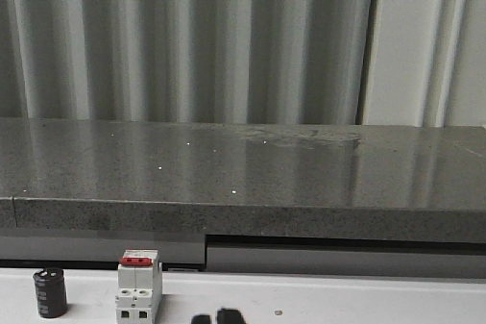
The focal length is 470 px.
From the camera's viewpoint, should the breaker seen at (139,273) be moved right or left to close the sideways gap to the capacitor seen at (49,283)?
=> left
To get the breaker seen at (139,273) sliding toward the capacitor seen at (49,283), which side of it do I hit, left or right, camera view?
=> right
